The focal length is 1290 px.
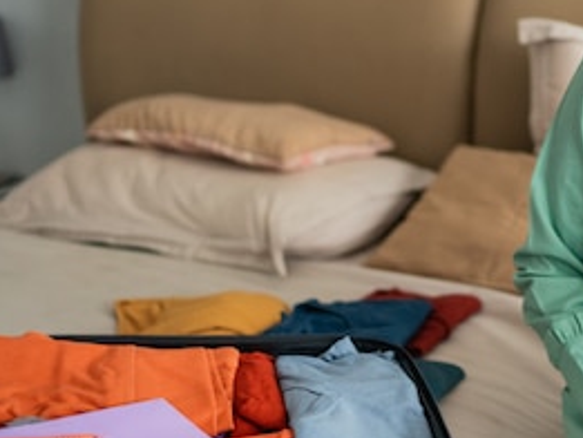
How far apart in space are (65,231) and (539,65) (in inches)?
40.0

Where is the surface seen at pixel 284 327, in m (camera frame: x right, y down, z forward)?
(-0.01, 0.16, 2.00)

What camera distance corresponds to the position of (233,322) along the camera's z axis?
78.5 inches

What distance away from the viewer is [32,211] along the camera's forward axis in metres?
2.75

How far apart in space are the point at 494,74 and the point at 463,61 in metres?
0.09

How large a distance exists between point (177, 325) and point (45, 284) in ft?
1.47

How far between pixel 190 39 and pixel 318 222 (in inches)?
31.2

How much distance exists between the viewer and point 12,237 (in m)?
2.71

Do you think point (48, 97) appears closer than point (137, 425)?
No

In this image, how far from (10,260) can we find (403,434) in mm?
1305

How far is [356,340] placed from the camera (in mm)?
1657

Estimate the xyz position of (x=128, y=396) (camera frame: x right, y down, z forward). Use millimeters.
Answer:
(-182, 201, 1507)

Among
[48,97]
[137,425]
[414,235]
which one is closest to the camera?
[137,425]

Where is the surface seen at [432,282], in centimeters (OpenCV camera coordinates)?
(25, 11, 225)

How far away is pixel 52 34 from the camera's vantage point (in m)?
3.55

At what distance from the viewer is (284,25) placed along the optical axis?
284 cm

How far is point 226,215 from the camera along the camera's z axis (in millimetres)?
2455

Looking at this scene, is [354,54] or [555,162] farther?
[354,54]

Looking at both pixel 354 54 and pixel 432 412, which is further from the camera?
pixel 354 54

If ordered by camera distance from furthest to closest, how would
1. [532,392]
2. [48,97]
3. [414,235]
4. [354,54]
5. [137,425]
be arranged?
1. [48,97]
2. [354,54]
3. [414,235]
4. [532,392]
5. [137,425]

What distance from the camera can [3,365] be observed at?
60.9 inches

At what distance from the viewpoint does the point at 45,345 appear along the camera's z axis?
1.61 metres

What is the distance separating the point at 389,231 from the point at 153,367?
1.06m
